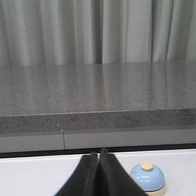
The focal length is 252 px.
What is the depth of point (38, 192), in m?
0.431
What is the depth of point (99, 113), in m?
0.514
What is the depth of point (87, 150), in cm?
55.8
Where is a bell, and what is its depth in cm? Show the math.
Location: (147, 179)
Edge pixels: (137, 164), (161, 189)
Size in the image = sqrt((161 - 137)**2 + (189 - 164)**2) = 35 px
Real size ~ 5.6 cm
Distance from the camera = focal length * real size / size in the image = 252 * 5.6 / 35 = 40.3 cm
